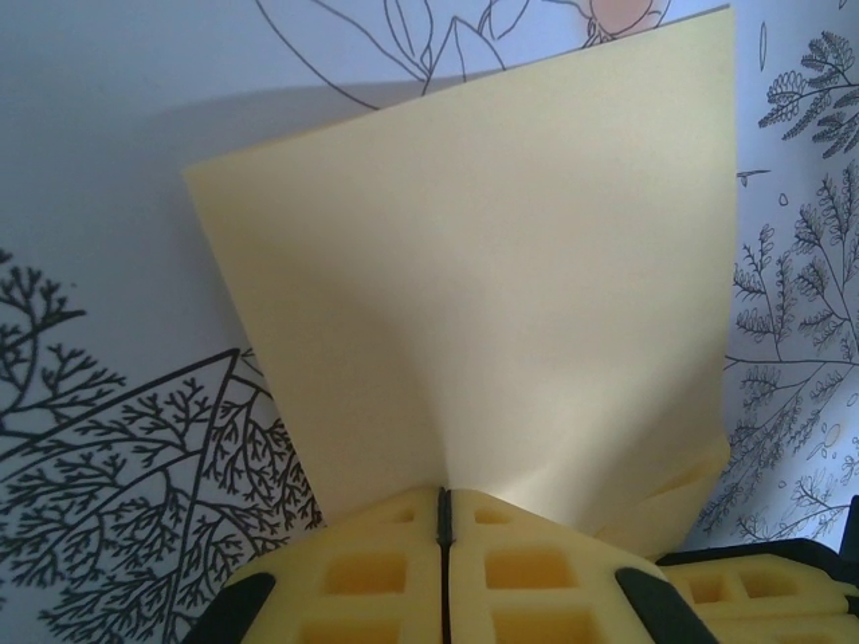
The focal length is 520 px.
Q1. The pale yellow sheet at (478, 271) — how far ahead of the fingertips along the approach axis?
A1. 0.4 inches

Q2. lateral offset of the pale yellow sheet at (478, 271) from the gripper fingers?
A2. right: 0.2 inches

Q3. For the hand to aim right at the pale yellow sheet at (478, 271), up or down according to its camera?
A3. up

